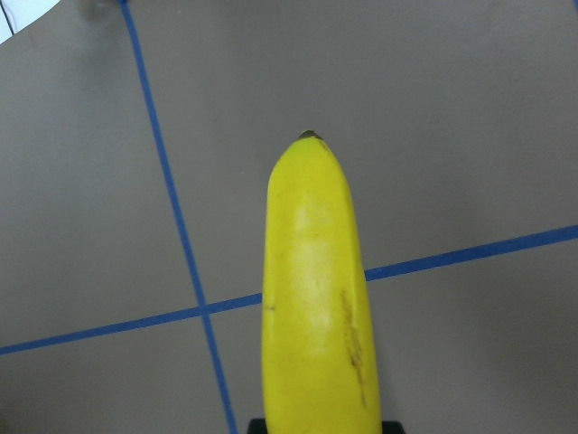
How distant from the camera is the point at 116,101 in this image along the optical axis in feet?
1.578

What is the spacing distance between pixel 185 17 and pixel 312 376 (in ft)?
1.379

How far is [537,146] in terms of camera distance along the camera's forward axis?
320 millimetres

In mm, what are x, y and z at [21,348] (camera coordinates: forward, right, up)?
(559, -361, -179)

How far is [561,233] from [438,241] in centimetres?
8.9

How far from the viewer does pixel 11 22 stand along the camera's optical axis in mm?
699

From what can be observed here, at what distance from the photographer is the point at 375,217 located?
1.212 ft

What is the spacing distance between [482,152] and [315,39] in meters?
0.180

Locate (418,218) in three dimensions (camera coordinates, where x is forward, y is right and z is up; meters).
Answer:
(0.355, 0.110, -0.002)

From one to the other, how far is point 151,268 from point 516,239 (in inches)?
14.34

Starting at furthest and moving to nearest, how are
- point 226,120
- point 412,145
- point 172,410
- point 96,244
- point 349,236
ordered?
1. point 96,244
2. point 172,410
3. point 226,120
4. point 412,145
5. point 349,236

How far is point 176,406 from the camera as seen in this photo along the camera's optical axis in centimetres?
46.0

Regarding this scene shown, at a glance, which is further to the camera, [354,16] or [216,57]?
[216,57]

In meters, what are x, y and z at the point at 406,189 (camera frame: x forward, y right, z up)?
(0.358, 0.101, 0.022)

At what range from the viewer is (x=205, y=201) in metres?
0.438

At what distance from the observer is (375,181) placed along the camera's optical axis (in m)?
0.369

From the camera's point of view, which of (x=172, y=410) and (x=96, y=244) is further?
(x=96, y=244)

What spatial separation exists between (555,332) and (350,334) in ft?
0.853

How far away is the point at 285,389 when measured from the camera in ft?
0.451

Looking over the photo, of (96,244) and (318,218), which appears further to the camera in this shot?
(96,244)

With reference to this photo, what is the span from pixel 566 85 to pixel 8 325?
691 millimetres

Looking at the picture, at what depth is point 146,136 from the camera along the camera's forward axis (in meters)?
0.466

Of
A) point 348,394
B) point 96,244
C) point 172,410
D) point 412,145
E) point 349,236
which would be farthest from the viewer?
point 96,244
